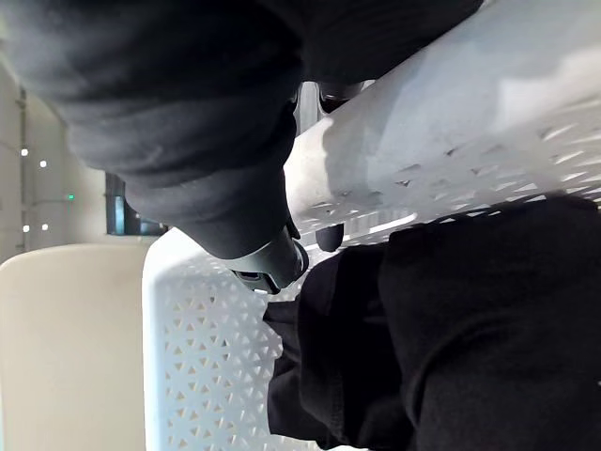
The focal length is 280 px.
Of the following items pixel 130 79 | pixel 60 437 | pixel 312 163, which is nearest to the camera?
pixel 130 79

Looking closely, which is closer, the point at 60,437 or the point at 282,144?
the point at 282,144

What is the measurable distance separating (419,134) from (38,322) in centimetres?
32.2

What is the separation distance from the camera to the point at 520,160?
0.077 metres

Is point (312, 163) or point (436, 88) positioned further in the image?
point (312, 163)

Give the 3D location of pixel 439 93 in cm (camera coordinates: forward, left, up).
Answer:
(6.7, -3.4, 3.3)

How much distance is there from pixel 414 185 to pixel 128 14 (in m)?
0.082

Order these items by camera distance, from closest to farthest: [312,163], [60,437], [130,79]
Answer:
[130,79]
[312,163]
[60,437]

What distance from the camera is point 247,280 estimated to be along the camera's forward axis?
9.7 centimetres

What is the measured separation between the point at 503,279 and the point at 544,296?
11mm

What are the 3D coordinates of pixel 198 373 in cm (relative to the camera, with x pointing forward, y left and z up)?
(20.4, 6.8, -9.8)

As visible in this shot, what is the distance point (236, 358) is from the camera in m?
0.222

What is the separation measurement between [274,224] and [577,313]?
90 mm

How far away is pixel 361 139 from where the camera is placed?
83 mm

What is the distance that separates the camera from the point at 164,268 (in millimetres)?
195

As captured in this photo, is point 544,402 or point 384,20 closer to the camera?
point 384,20

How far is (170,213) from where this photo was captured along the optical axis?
2.50 inches

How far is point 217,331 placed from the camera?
8.43 inches

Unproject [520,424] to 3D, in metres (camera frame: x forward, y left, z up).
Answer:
(0.078, -0.063, -0.052)

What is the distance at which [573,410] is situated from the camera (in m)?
0.072

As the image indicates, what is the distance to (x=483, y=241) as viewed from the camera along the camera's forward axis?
0.332 feet

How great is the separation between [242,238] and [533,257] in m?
0.092
